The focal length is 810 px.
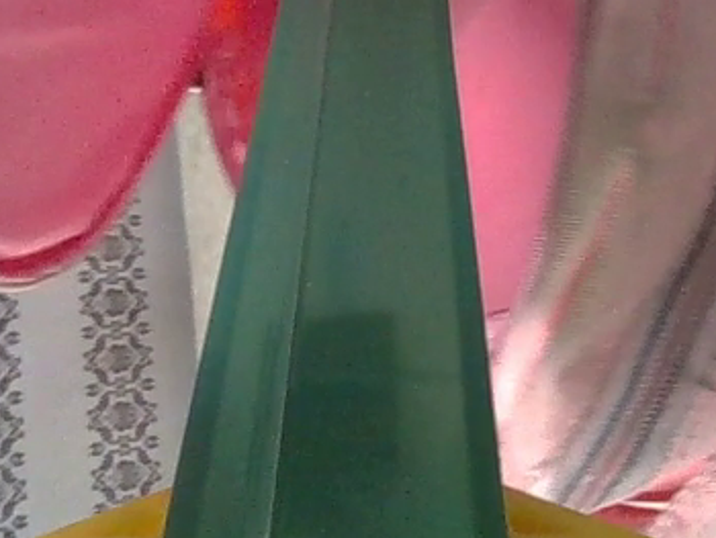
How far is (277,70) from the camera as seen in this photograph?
0.336ft

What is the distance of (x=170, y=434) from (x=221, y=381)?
0.812 m

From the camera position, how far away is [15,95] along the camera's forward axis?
0.235 m

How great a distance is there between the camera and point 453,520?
6.6cm

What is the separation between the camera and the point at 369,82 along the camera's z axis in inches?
3.93

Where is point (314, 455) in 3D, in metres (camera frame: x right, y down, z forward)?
(-0.004, 0.015, 0.068)

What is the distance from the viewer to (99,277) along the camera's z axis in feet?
2.789

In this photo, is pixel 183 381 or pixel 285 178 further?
pixel 183 381

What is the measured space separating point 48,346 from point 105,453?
123 mm

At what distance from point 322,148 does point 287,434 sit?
3.6cm

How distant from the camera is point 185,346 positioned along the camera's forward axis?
87.1 centimetres

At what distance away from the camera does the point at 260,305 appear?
7.8 cm

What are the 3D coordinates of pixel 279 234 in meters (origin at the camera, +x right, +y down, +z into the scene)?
(-0.008, -0.004, 0.084)

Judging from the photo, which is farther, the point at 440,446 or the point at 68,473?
the point at 68,473

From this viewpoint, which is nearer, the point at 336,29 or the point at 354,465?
the point at 354,465

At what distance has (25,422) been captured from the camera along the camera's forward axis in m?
0.792

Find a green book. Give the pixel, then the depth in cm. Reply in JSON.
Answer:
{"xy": [354, 234], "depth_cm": 8.4}

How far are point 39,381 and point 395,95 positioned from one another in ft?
2.595
